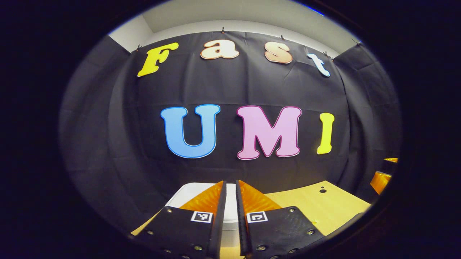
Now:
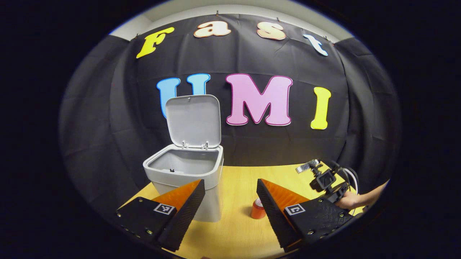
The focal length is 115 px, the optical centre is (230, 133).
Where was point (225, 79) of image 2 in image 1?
[236, 112]
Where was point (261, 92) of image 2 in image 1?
[272, 126]
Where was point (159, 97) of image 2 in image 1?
[164, 128]
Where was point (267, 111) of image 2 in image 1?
[278, 144]
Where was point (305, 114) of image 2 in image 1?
[312, 141]
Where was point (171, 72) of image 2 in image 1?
[177, 100]
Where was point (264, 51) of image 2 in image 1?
[273, 79]
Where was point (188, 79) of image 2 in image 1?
[197, 110]
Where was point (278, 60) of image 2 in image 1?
[287, 90]
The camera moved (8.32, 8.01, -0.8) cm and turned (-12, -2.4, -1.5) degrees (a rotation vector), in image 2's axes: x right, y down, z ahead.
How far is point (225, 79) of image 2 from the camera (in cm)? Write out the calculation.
In image 1: (236, 112)
Lens distortion: too large to triangulate
Estimated depth ≈ 54.4 cm
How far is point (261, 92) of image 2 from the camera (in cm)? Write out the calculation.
In image 1: (272, 126)
Lens distortion: too large to triangulate
Estimated depth ≈ 55.0 cm
